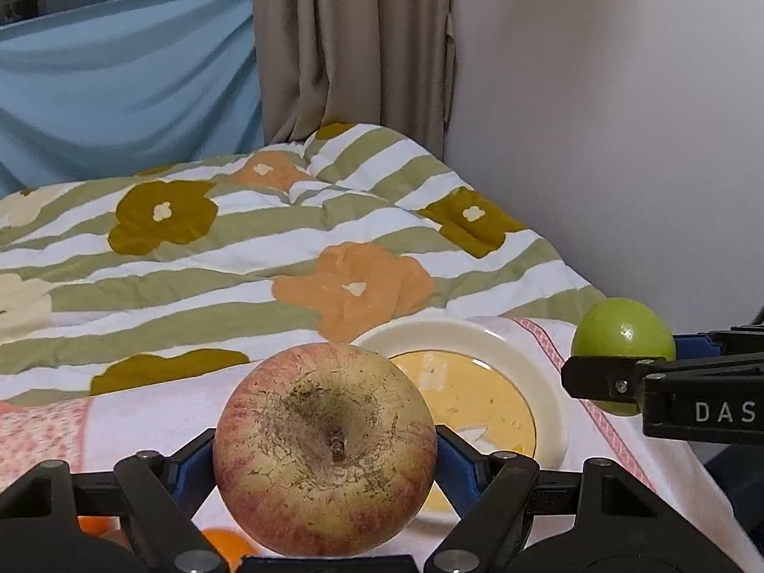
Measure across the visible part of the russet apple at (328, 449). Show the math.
True span ≈ 6.4 cm
Edge pixels: (213, 449), (436, 449)
Span in pixels = 436 − 213 = 223 px
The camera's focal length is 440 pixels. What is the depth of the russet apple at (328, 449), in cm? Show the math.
Distance from the camera = focal length × true span / span in pixels = 440 × 6.4 / 223 = 12.6 cm
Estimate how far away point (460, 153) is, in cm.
135.7
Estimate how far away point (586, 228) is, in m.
0.951
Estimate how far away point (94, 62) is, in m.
1.036
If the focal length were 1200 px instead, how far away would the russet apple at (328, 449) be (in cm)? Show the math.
Distance from the camera = focal length × true span / span in pixels = 1200 × 6.4 / 223 = 34.4 cm
